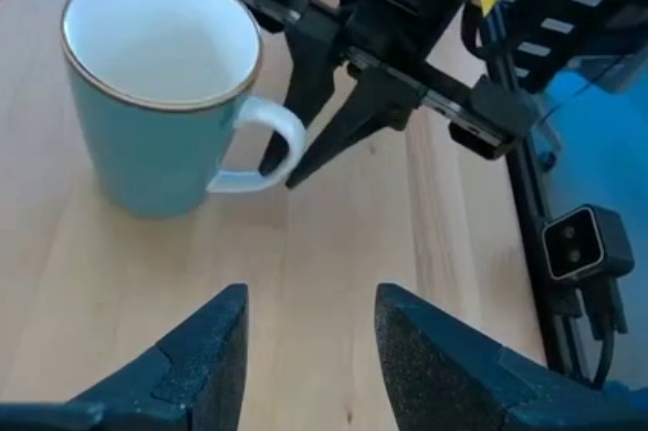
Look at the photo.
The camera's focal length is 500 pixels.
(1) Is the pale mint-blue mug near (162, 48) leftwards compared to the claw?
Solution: yes
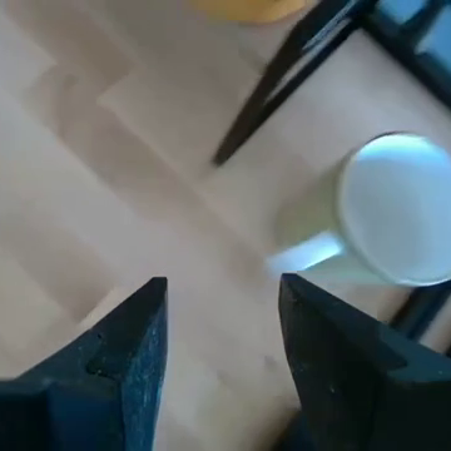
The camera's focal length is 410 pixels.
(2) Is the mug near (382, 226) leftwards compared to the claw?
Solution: no
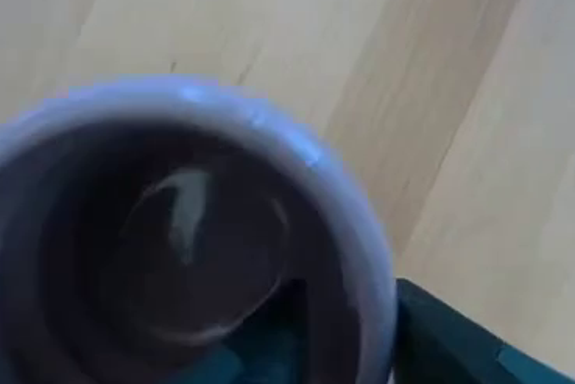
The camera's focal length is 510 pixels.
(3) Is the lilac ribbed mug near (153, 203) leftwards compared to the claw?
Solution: yes
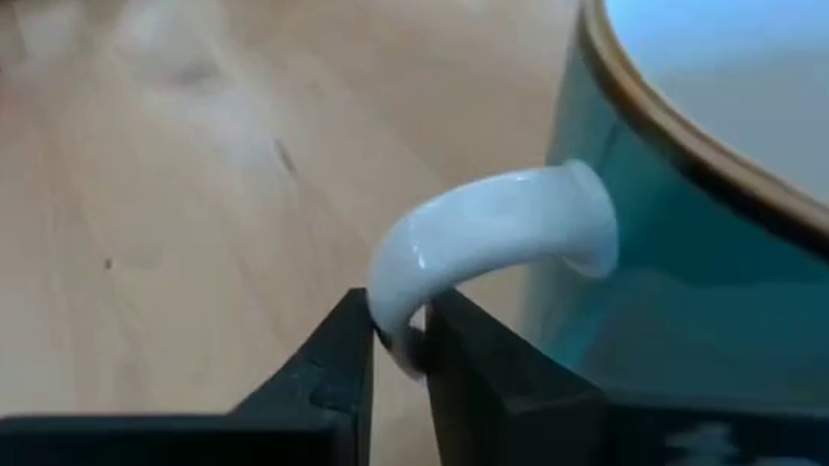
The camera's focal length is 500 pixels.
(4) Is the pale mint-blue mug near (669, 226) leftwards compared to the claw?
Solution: no
